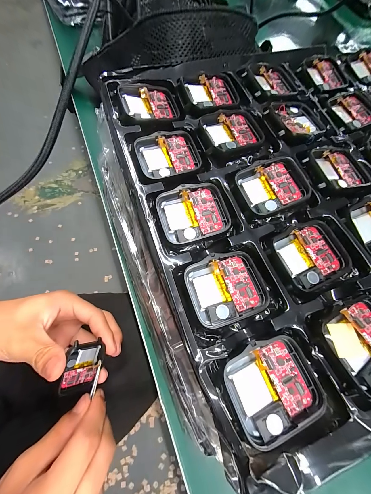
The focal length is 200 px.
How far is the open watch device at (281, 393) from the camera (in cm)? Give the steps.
Edges: (247, 345), (296, 434)
Physical span ≈ 4.9 cm
Span in the image = √((296 - 247)² + (434 - 345)²) = 102 px
Distance = focal length · physical span / span in the image = 200 · 4.9 / 102 = 9.6 cm
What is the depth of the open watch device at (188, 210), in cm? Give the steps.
Edges: (161, 225), (224, 203)
Physical span ≈ 4.3 cm
Span in the image = √((224 - 161)² + (225 - 203)²) = 67 px
Distance = focal length · physical span / span in the image = 200 · 4.3 / 67 = 12.8 cm
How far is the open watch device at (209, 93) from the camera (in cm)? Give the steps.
Edges: (185, 90), (231, 90)
Physical span ≈ 3.8 cm
Span in the image = 231 - 185 = 46 px
Distance = focal length · physical span / span in the image = 200 · 3.8 / 46 = 16.5 cm
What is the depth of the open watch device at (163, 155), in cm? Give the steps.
Edges: (137, 160), (195, 147)
Physical span ≈ 4.3 cm
Span in the image = √((195 - 137)² + (160 - 147)²) = 59 px
Distance = focal length · physical span / span in the image = 200 · 4.3 / 59 = 14.6 cm
